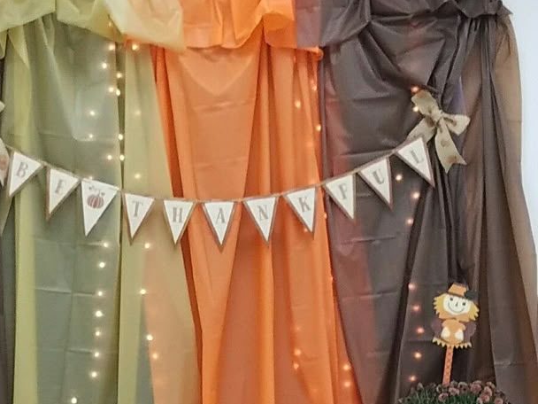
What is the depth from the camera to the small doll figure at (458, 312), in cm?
283.0
